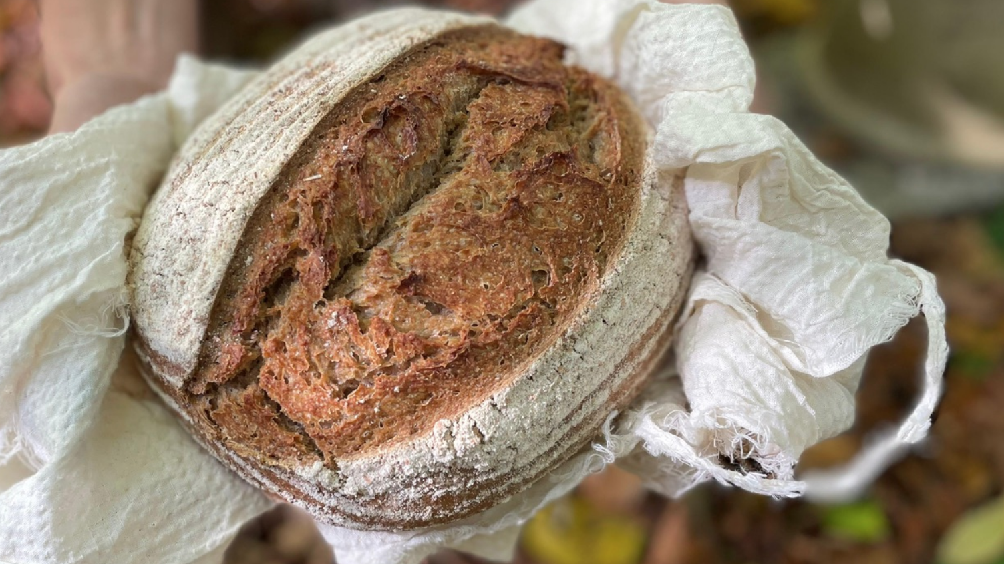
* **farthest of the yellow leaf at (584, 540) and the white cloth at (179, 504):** yellow leaf
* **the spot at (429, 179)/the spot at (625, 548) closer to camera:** spot at (429, 179)
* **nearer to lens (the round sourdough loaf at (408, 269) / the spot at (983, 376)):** round sourdough loaf at (408, 269)
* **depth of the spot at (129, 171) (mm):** 562
